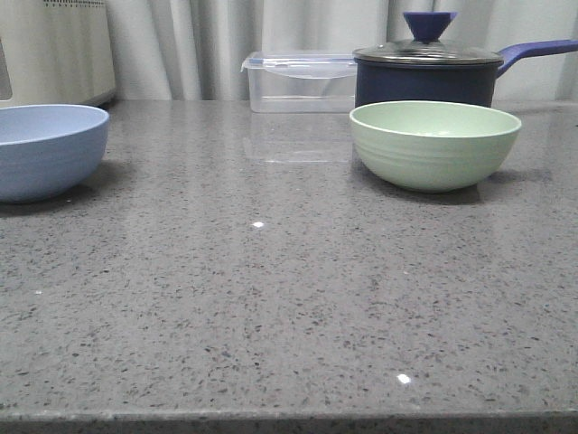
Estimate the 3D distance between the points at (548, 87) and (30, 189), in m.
0.79
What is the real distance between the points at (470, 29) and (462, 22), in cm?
2.6
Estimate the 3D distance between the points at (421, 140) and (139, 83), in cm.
56.9
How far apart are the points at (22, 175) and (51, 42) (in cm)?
28.0
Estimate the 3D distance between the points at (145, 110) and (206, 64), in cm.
15.9
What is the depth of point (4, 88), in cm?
49.0
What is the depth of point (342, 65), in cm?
61.9
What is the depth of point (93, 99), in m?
0.61
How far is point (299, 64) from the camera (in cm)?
61.8
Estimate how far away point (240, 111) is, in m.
0.79
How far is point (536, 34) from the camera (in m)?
0.74
